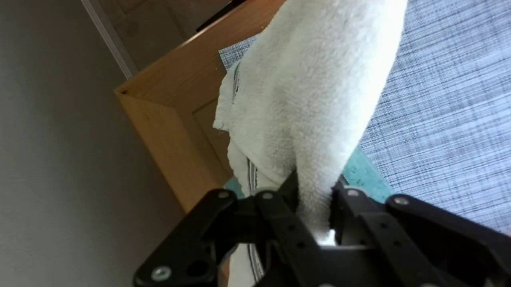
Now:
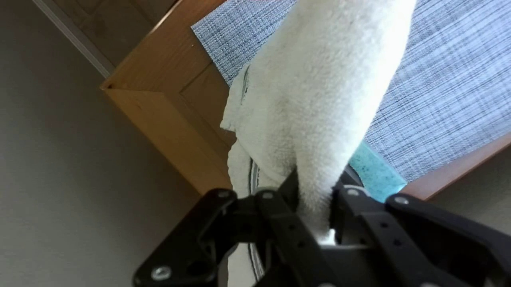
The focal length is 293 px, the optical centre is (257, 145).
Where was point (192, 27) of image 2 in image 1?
[220, 51]
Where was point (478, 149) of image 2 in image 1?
hidden
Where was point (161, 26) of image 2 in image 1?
[190, 43]
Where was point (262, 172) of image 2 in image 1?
moved
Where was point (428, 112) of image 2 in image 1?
[445, 188]
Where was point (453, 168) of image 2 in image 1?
hidden
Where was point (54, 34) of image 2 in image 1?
[87, 26]
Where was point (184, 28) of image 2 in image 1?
[212, 50]
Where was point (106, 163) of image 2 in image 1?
[103, 162]
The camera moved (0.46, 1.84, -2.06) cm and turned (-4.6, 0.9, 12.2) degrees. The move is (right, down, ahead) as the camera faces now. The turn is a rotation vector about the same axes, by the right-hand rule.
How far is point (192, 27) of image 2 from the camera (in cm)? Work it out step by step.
In image 1: (220, 51)
Lens distortion: small
Corrected for the turn = (220, 51) rotated by (4.6, -0.9, -12.2) degrees = (192, 35)
Parallax in y = 35 − 27 = 8 px, too small to triangulate
Depth by eye ≈ 38.1 cm
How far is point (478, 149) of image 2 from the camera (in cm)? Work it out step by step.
In image 1: hidden, so can't triangulate
Depth by eye ≈ 39.1 cm
